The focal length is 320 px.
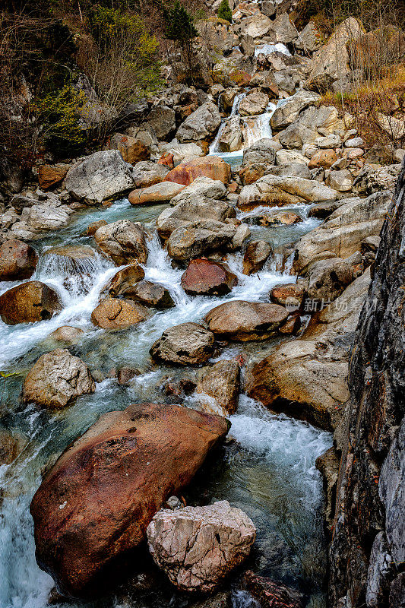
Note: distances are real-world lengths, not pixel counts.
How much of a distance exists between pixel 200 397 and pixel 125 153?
1480cm

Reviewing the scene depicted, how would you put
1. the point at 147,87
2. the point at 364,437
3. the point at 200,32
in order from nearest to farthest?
the point at 364,437, the point at 147,87, the point at 200,32

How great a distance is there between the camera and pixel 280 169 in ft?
38.3

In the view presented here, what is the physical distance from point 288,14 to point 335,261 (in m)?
34.6

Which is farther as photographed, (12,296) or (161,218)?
(161,218)

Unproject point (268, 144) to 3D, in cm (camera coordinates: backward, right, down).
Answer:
(-1533, 317, -763)

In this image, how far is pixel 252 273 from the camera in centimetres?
784

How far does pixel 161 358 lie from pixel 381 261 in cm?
404

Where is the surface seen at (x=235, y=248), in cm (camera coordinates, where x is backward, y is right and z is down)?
(-827, 86, -144)

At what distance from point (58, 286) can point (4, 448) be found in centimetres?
475

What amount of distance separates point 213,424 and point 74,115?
16096 mm

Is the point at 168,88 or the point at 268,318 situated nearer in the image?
the point at 268,318

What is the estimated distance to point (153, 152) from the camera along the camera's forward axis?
59.1ft

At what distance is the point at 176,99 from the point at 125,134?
519 cm

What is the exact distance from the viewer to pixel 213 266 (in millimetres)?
7773

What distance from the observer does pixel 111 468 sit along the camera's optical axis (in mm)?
3029

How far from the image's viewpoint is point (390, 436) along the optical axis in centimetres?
149

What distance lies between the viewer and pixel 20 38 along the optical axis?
12.3m

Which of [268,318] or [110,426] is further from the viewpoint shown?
[268,318]

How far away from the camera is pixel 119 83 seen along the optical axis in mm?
16219

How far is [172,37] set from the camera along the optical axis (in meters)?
21.4

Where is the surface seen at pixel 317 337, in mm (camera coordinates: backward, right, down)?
(-5109, 1832, 528)

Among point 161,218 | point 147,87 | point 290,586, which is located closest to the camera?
point 290,586
